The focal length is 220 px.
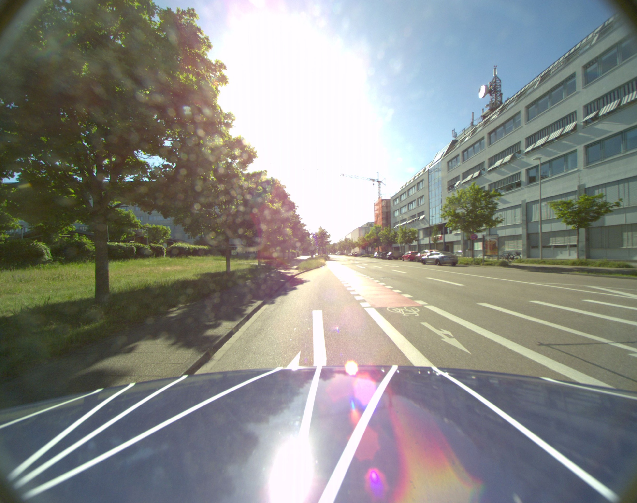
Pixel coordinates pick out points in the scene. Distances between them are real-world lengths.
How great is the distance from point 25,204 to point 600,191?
32.9 metres

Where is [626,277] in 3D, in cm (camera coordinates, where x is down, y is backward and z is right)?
(115, -1094, 1499)

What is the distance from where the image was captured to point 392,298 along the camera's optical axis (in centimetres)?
779

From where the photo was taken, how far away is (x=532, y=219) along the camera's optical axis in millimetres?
24641

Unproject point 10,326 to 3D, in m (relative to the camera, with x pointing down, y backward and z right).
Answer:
(1.61, -4.93, -6.82)

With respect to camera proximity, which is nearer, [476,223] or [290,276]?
[290,276]

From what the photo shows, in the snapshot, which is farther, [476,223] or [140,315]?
[476,223]

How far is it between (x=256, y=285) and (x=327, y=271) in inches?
388

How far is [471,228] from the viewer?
22.8 m

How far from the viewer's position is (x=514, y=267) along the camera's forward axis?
18.4 metres

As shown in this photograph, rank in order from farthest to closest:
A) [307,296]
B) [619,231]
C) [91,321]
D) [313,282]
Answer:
[619,231] → [313,282] → [307,296] → [91,321]

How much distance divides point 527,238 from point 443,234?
1675 centimetres

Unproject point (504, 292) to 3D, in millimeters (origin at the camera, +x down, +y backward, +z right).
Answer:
(1417, -8226, 6810)

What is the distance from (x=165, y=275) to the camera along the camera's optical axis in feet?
47.3

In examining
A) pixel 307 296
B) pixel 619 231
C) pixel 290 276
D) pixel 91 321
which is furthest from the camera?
pixel 619 231

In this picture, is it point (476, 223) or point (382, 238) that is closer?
point (476, 223)

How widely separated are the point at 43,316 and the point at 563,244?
3463 cm

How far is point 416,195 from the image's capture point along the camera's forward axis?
2070 inches

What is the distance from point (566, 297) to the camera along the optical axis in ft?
23.5

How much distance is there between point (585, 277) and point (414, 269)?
9277 mm

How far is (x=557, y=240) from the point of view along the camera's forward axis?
877 inches

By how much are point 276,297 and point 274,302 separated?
2.91 ft

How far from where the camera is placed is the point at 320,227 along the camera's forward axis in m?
55.8
